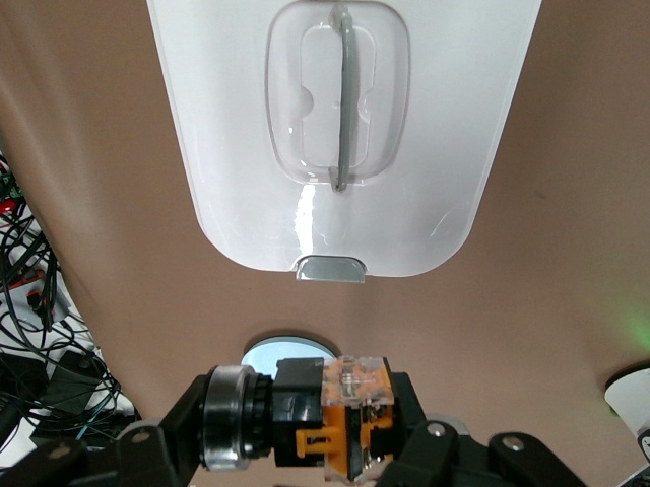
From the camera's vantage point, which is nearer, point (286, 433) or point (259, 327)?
point (286, 433)

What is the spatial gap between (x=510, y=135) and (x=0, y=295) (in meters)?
0.776

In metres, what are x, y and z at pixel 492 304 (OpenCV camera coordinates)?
(0.255, 0.093, 0.606)

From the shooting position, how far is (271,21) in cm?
24.5

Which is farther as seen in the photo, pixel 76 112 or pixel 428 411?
pixel 428 411

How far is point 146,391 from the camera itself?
82.2cm

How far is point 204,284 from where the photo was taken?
0.610 meters

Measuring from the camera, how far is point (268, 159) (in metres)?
0.304

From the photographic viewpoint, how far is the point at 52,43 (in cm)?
39.8

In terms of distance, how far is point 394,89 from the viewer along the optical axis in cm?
26.7

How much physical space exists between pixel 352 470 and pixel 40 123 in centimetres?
52.2

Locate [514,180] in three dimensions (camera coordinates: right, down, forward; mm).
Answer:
(226, -79, 472)

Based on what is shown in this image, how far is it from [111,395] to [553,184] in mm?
921

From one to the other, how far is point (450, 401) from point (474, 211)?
584mm

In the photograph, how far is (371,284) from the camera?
592mm

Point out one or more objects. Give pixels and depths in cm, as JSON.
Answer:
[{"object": "switch", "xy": [325, 416], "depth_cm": 13.0}]

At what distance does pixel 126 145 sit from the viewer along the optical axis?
46.7 centimetres

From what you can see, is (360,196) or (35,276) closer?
(360,196)
